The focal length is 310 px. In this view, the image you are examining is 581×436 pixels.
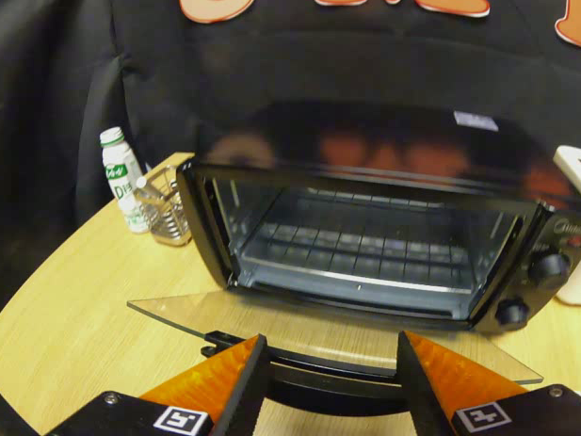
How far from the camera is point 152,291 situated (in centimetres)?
35.3

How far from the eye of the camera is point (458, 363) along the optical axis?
99 mm

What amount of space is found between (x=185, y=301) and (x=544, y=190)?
0.37 meters

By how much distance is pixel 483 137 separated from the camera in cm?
23.7

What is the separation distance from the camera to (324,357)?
10.19 inches

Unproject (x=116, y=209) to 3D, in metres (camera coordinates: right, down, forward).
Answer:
(-0.346, -0.018, 0.542)

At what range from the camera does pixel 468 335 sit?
0.25m

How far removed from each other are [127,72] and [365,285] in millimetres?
972

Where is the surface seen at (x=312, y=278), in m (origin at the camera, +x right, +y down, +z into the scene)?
(0.020, 0.068, 0.299)

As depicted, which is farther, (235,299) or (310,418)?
(235,299)

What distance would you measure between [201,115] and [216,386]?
0.82 metres

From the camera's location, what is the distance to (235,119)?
75.6 cm

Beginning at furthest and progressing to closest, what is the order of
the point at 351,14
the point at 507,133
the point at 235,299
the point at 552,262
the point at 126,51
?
1. the point at 126,51
2. the point at 351,14
3. the point at 235,299
4. the point at 507,133
5. the point at 552,262

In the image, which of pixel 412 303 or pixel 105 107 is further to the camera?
pixel 105 107

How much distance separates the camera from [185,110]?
2.608ft

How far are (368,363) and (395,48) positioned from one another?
0.61 metres

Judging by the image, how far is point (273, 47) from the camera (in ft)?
1.96
